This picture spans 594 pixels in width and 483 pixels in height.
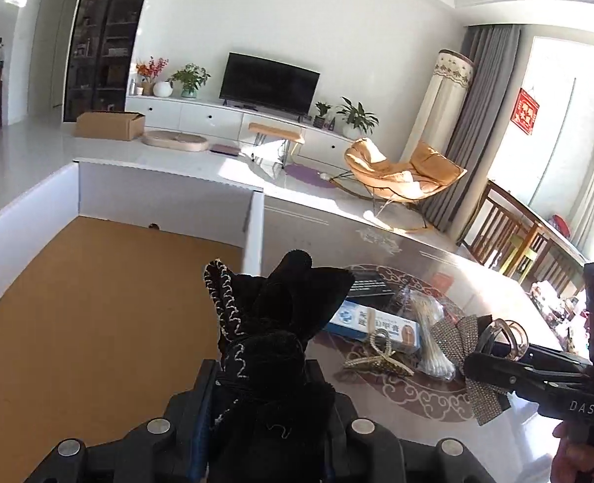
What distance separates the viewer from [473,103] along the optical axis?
2384 millimetres

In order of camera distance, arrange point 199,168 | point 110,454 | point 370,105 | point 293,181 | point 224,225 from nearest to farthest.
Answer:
point 110,454 < point 224,225 < point 199,168 < point 293,181 < point 370,105

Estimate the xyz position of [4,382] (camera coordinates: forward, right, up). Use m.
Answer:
(0.166, -0.280, -0.124)

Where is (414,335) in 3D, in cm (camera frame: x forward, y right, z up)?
(39.0, 16.7, -12.4)

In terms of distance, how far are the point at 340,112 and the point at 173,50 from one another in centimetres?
175.3

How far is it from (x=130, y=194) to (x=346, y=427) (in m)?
0.437

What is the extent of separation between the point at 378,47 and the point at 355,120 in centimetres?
86.1

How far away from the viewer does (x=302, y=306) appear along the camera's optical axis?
13.0 centimetres

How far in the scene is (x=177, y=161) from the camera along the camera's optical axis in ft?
7.192

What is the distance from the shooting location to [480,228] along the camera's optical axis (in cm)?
244.7

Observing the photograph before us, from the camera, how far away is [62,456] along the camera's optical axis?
4.6 cm

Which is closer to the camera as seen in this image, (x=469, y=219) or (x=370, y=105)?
(x=469, y=219)

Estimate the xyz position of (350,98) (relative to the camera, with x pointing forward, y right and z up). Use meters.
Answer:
(2.805, 0.566, 1.446)

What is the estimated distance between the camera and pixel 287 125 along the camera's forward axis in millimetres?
2752

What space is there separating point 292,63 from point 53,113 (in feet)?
10.438

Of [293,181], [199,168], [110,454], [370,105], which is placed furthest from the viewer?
[370,105]

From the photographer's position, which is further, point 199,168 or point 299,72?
point 299,72

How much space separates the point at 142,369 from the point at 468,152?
3.025 meters

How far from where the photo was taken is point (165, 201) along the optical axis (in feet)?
1.361

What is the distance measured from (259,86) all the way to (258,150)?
2.167 ft

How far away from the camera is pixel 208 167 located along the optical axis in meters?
2.239

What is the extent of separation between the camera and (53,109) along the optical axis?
3040 mm

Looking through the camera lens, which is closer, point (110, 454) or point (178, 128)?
point (110, 454)
